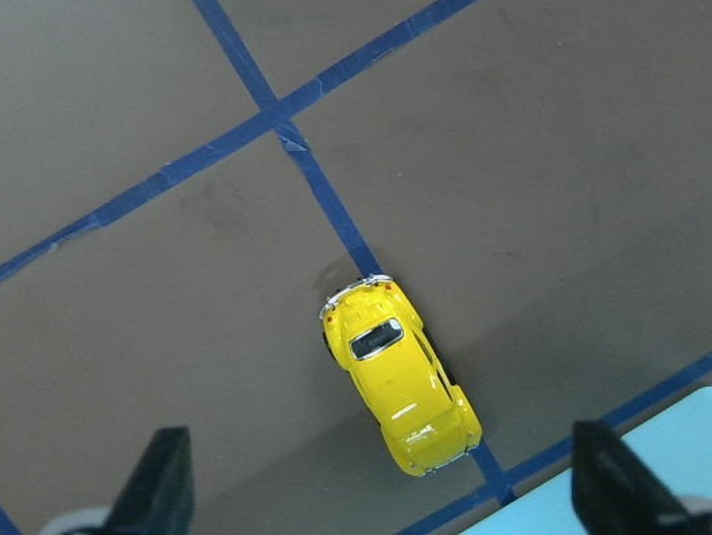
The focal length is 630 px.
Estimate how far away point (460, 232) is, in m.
0.322
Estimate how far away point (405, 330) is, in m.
0.301
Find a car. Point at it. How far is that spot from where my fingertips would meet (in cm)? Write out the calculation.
Where the fingertips would meet: at (377, 437), depth ~ 16.0 cm
Car: at (374, 336), depth ~ 29.9 cm
Ahead = object depth - fingertip depth = 29.9 - 16.0 = 13.9 cm
Right of the fingertips ~ 0.9 cm
Down from the fingertips ~ 0.2 cm
Total distance = sqrt(ahead**2 + right**2 + down**2) = sqrt(13.9**2 + 0.9**2 + 0.2**2) = 13.9 cm
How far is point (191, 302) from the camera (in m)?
0.322
